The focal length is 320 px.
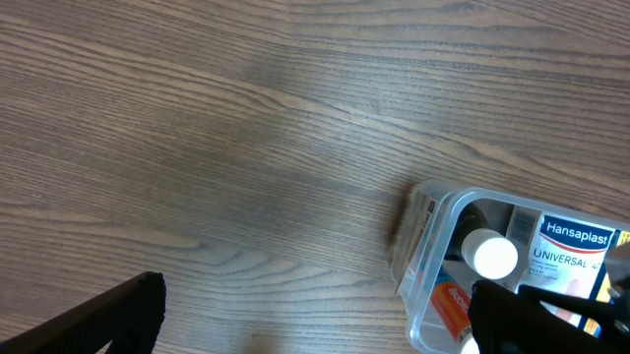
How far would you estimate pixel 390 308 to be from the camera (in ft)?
1.115

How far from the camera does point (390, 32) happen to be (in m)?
0.292

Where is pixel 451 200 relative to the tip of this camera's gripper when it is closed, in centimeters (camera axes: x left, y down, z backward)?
(-9.5, -1.8, -12.7)

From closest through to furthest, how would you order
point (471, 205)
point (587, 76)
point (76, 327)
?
1. point (76, 327)
2. point (471, 205)
3. point (587, 76)

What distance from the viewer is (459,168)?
0.317 m

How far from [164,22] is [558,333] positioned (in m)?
0.331

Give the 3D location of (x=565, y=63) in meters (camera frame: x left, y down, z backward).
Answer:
(-0.239, -0.111, -0.304)

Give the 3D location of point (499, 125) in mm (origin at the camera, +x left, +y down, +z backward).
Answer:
(-179, -52, -312)

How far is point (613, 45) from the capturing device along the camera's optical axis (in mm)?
303

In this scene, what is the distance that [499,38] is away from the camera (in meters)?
0.297

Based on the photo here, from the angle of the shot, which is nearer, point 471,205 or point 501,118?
point 471,205

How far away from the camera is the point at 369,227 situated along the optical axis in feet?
1.060

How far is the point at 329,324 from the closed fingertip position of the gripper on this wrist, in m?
0.273

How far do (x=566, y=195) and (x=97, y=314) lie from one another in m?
0.402

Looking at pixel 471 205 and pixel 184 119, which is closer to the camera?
pixel 471 205

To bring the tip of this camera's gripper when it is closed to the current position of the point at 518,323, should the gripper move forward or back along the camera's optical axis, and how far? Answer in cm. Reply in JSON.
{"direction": "back", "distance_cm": 2.2}

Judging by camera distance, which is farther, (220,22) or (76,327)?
(220,22)

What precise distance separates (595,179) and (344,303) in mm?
290

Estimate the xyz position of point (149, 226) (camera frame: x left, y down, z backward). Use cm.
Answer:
(16.4, 4.8, -31.2)

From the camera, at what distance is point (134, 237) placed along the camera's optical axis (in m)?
0.313

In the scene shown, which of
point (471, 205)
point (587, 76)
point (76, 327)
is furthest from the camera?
point (587, 76)

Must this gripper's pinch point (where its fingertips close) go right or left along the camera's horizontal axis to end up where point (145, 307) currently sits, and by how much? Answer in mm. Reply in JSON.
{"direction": "left", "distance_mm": 45}

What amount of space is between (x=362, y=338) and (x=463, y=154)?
0.221 metres

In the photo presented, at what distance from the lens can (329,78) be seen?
11.65 inches

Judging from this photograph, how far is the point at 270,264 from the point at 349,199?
0.104 metres

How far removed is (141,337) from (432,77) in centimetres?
30.0

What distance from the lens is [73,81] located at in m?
0.286
